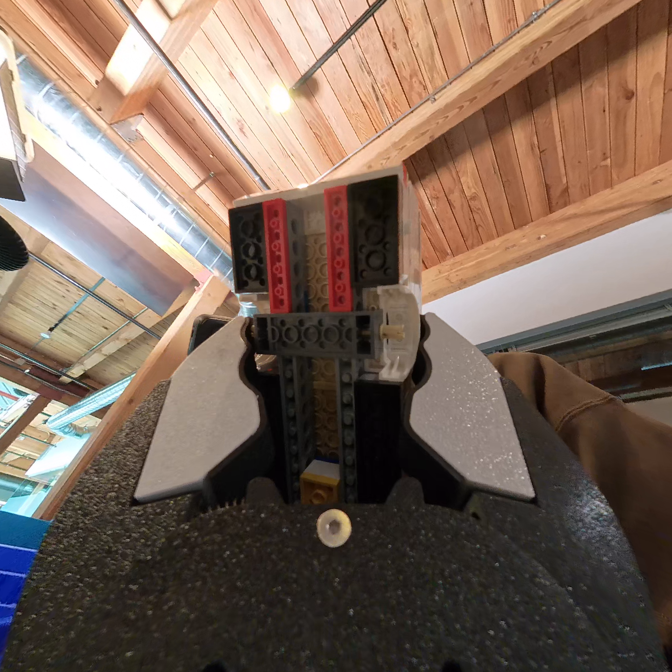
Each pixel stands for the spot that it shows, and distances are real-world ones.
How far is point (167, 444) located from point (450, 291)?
269.5cm

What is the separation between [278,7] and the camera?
5.466ft

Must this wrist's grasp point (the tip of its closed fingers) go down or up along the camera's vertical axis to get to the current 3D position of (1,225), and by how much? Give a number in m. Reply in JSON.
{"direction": "up", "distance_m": 0.438}

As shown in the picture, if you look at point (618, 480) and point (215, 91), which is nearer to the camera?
point (618, 480)

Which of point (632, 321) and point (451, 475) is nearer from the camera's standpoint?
point (451, 475)

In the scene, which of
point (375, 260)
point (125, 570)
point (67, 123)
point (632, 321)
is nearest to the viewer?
point (125, 570)

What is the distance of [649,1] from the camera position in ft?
4.89

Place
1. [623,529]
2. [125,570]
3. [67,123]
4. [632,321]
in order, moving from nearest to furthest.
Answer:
[125,570] < [623,529] < [67,123] < [632,321]

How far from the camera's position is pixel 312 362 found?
0.11 meters

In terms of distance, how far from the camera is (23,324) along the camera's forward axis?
14.172 ft

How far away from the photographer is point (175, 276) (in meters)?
2.41

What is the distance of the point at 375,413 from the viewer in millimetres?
103

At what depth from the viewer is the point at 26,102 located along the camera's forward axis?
145.4cm

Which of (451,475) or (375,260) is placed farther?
(375,260)

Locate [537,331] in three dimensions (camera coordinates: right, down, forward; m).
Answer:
(1.326, -0.031, 1.859)

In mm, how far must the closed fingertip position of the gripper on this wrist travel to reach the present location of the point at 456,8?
2432

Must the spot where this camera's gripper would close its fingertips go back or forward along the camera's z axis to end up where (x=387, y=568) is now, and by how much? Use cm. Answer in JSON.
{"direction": "back", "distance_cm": 9.9}

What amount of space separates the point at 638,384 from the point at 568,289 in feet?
4.90

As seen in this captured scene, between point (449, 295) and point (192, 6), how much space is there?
2.51 m

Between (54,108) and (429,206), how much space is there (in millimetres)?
2435

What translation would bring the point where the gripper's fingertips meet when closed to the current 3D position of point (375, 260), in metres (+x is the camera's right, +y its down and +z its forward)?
(0.014, -0.015, -0.049)

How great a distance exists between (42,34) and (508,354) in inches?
130.78

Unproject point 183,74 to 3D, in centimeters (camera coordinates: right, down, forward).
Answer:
(-104.8, -180.3, 194.3)

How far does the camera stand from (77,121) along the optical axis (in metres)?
1.52

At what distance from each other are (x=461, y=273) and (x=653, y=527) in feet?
8.42

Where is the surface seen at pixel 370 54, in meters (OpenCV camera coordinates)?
(0.213, -1.764, 1.764)

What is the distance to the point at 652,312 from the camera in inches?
64.83
